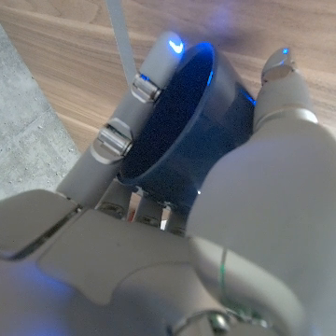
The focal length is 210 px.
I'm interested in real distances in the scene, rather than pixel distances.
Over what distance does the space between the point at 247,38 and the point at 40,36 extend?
273mm

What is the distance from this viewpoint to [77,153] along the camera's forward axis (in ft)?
1.711

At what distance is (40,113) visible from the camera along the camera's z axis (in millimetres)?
414

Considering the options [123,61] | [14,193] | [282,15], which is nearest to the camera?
[282,15]

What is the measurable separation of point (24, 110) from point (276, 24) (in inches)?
16.13

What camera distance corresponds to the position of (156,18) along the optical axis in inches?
7.53

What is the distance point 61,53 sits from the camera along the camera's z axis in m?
0.295

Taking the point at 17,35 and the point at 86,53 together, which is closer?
the point at 86,53

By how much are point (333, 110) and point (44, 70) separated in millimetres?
392

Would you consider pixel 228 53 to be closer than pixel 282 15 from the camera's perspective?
No

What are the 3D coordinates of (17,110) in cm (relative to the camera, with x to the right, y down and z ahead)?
(-25.6, -9.0, 37.9)

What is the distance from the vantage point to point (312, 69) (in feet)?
0.502

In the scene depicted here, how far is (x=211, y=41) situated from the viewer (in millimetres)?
179

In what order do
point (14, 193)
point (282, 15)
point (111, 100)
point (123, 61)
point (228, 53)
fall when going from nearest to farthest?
1. point (282, 15)
2. point (228, 53)
3. point (123, 61)
4. point (111, 100)
5. point (14, 193)

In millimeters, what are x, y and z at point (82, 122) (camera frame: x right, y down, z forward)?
(-159, -78, 406)

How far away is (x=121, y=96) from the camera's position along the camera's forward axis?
293 mm

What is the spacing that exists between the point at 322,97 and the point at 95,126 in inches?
13.60

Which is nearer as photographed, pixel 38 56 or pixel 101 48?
pixel 101 48

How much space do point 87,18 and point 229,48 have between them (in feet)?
0.520

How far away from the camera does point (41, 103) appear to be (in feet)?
1.341

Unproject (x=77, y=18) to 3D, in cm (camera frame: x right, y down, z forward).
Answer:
(-9.8, -15.2, 23.9)

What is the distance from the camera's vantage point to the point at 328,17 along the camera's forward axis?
129 mm

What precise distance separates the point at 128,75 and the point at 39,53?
0.517ft
